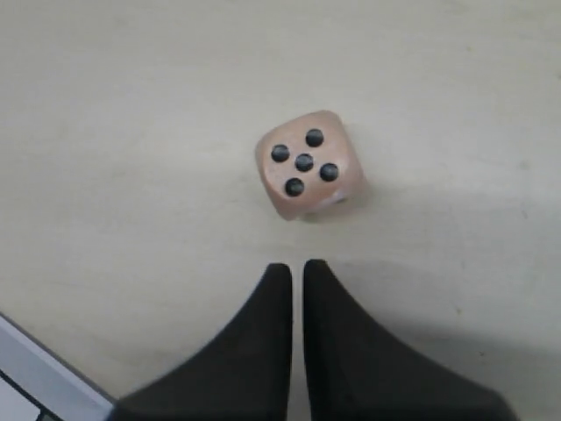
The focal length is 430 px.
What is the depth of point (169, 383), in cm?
6.2
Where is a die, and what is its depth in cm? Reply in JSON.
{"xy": [308, 166], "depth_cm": 13.0}
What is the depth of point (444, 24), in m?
0.156
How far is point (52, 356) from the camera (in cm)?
17.2
